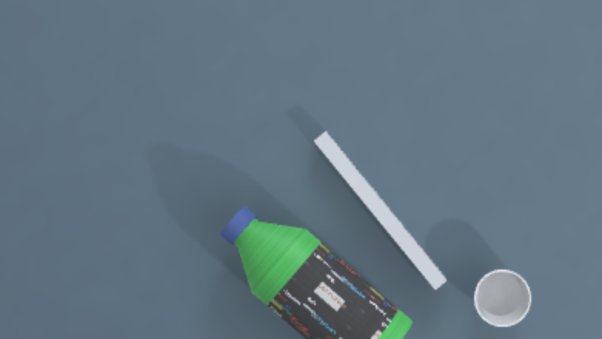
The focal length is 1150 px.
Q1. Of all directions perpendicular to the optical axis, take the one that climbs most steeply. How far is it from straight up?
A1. 85°.

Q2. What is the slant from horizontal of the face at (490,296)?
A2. 0°.

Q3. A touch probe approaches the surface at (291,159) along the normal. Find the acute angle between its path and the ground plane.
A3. 90°.

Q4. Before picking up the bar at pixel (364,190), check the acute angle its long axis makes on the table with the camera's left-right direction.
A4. 51°.

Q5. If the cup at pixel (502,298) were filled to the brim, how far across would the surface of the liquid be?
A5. 43 mm.

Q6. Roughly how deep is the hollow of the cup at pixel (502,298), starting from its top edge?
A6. 27 mm.

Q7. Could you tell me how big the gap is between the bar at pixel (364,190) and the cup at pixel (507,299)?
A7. 25 mm.

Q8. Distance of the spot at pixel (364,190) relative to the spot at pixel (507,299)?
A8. 149 mm.

